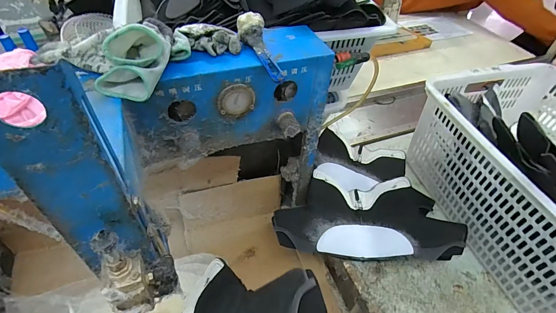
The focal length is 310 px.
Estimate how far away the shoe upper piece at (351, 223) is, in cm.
67.6
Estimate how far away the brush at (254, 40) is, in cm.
45.3
